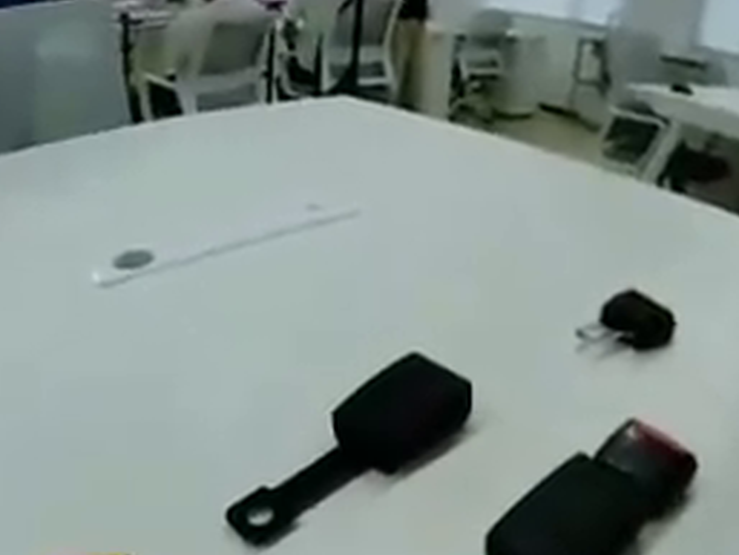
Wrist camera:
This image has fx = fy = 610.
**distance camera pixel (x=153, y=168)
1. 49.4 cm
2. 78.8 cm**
2.

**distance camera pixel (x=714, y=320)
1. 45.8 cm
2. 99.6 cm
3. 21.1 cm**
1.

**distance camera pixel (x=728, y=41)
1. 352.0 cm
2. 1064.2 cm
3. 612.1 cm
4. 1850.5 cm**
1.

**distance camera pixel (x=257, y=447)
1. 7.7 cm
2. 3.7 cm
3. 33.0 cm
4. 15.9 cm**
3.

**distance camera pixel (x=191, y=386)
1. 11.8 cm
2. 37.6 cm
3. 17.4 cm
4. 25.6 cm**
2.

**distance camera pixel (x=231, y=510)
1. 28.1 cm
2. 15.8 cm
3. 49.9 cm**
1.

